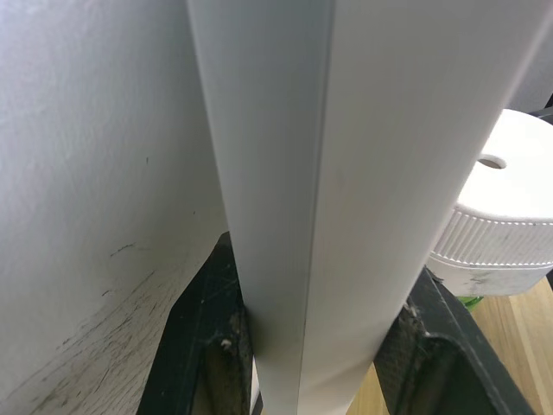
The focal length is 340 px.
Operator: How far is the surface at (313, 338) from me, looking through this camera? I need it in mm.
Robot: 63
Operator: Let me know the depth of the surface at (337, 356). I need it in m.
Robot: 0.068
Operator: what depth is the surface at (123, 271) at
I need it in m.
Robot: 0.082
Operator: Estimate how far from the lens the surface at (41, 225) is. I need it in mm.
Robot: 63
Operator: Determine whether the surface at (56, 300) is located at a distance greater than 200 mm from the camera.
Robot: no
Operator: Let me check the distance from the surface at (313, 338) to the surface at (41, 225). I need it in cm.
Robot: 5.5
